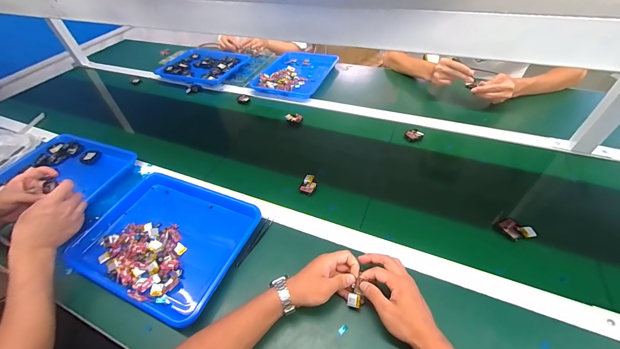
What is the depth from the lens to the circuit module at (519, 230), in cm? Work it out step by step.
Edge pixels: (497, 221), (536, 237)
True size across the view ~ 8.3 cm
Apparent size = sqrt((536 - 497)**2 + (237 - 221)**2) = 42 px
Focal length ~ 270 px
Distance from the camera = focal length * true size / apparent size = 270 * 8.3 / 42 = 53.4 cm
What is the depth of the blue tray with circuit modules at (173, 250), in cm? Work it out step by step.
Edge pixels: (75, 239), (201, 311)
True size across the view ~ 30.6 cm
Apparent size = sqrt((201 - 75)**2 + (311 - 239)**2) = 145 px
Distance from the camera = focal length * true size / apparent size = 270 * 30.6 / 145 = 57.0 cm
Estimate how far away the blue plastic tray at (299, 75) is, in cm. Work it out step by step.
Edge pixels: (249, 86), (338, 57)
True size across the view ~ 36.8 cm
Apparent size = sqrt((338 - 249)**2 + (86 - 57)**2) = 94 px
Distance from the camera = focal length * true size / apparent size = 270 * 36.8 / 94 = 105.7 cm
